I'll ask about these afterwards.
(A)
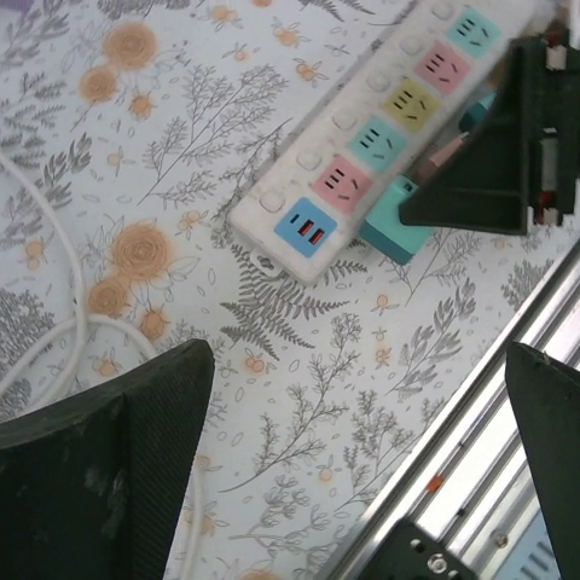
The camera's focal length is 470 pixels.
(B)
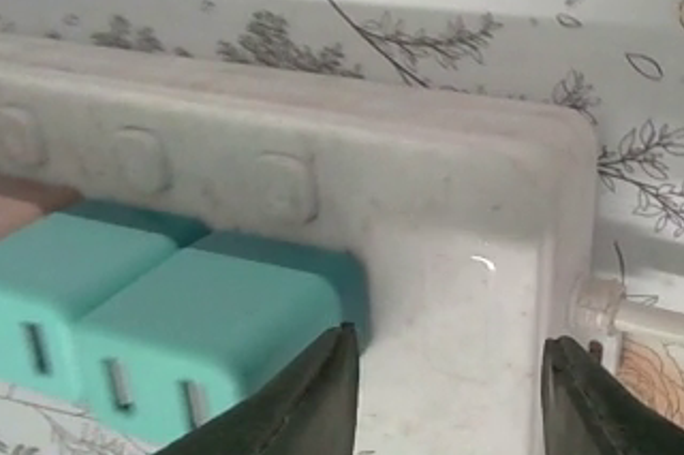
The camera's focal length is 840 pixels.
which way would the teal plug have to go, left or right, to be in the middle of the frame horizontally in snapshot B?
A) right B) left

A

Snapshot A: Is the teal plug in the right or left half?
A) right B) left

A

